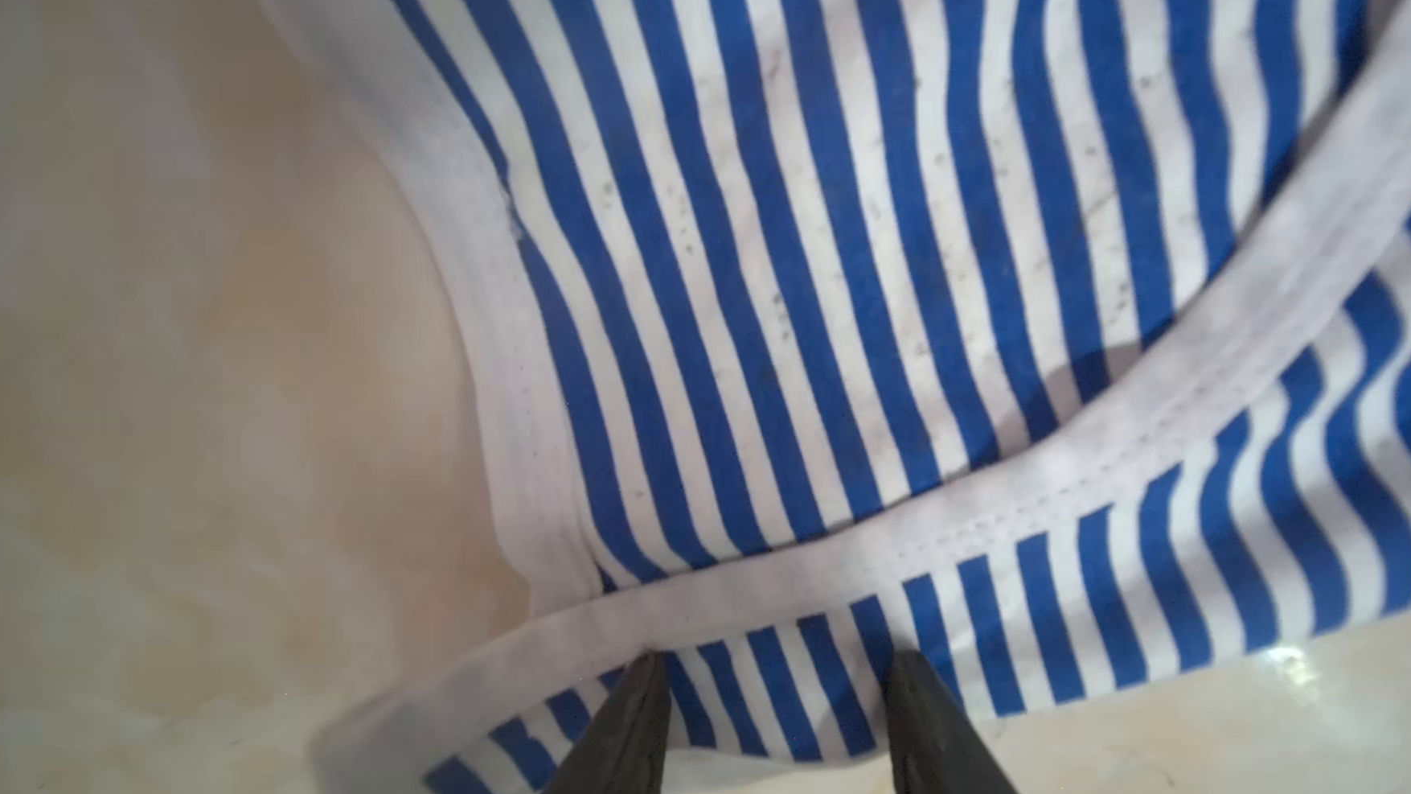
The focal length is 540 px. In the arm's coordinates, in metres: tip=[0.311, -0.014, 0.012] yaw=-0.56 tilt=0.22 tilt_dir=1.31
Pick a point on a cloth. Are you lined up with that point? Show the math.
Cloth: pixel (985, 265)
Going straight down, the gripper lands at: (767, 694)
Gap right in the picture ≈ 0.031 m
Gap up in the picture ≈ 0.069 m
Picture right, in the arm's axes = (cos(yaw), sin(yaw)) = (cos(-0.56), sin(-0.56)) = (0.847, -0.531)
Picture up, in the arm's axes = (-sin(yaw), cos(yaw)) = (0.531, 0.847)
Move = gap right · picture right + gap up · picture up = 0.031 · (0.847, -0.531) + 0.069 · (0.531, 0.847) = (0.063, 0.042) m
Goal = tip + move = (0.311, -0.014) + (0.063, 0.042) = (0.374, 0.028) m
Length of the move = √(0.063² + 0.042²) = 0.076 m
Lined up (within 0.02 m)? 0.076 ≥ 0.02, so no
